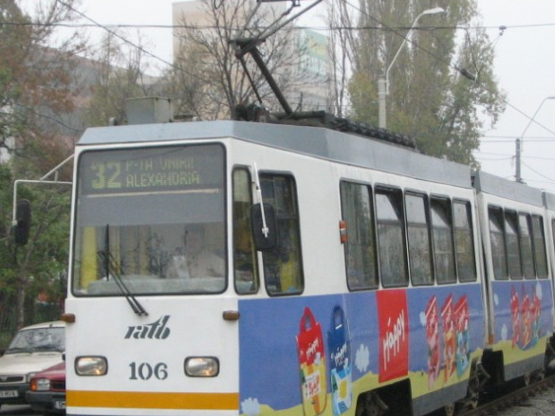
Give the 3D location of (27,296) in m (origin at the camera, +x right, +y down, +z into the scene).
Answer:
(-7.69, 2.71, 36.26)

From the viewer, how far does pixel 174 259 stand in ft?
30.6

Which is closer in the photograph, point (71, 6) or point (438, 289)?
point (438, 289)

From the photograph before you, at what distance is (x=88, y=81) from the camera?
187 ft

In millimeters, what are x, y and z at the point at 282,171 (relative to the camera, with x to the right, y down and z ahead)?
(38, -300, 9972)

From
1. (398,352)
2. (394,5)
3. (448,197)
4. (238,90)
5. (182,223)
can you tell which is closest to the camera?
(182,223)

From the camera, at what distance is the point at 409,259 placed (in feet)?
42.0

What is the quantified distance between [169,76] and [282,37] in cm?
461

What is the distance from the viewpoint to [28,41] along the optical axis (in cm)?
3965

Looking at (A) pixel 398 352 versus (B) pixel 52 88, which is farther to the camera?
(B) pixel 52 88

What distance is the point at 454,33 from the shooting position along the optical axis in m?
49.0

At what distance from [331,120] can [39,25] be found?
27702 millimetres

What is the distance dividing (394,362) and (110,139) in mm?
4021

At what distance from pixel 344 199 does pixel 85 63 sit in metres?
42.5

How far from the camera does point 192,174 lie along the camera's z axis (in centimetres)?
941

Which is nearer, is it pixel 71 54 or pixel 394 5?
pixel 71 54

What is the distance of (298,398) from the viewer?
9.81 meters

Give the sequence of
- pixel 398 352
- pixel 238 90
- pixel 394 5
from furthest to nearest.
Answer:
pixel 394 5 > pixel 238 90 > pixel 398 352

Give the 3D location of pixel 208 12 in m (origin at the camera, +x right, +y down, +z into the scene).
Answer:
(-2.33, -6.54, 40.07)

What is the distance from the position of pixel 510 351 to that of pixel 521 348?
2.56 ft

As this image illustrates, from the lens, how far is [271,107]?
36.4 m

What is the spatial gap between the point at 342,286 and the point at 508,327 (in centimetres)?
719

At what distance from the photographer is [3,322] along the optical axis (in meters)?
32.7
